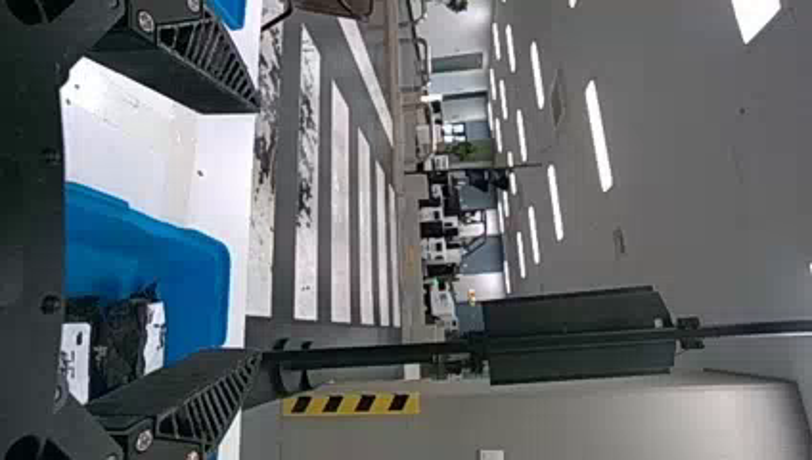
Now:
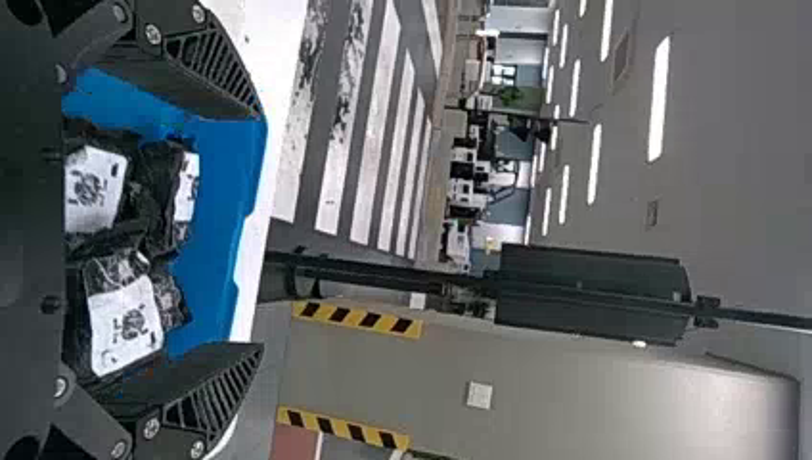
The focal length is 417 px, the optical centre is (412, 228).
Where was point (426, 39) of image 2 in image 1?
[374, 114]
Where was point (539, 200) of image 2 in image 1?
[511, 244]
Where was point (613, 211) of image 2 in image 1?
[583, 245]
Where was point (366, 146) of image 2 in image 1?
[334, 225]
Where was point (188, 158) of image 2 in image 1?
[153, 308]
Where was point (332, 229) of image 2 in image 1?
[311, 314]
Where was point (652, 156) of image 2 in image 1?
[605, 186]
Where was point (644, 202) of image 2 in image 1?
[609, 231]
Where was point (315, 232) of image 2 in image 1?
[294, 322]
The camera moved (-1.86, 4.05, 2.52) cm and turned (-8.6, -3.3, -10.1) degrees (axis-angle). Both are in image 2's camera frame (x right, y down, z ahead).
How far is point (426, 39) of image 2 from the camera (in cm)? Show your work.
In image 1: (374, 114)
Lens distortion: small
With the camera's turn undone = (374, 114) rotated by (8.6, 3.3, 10.1) degrees = (424, 41)
Shift in x = 424 - 426 = -2 px, too small to triangulate
Depth by eye ≈ 540.2 cm
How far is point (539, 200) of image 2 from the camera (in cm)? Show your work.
In image 1: (511, 244)
Lens distortion: small
With the camera's turn undone = (511, 244) rotated by (8.6, 3.3, 10.1) degrees = (538, 201)
Shift in x = 538 - 539 = -1 px, too small to triangulate
Depth by eye ≈ 922.4 cm
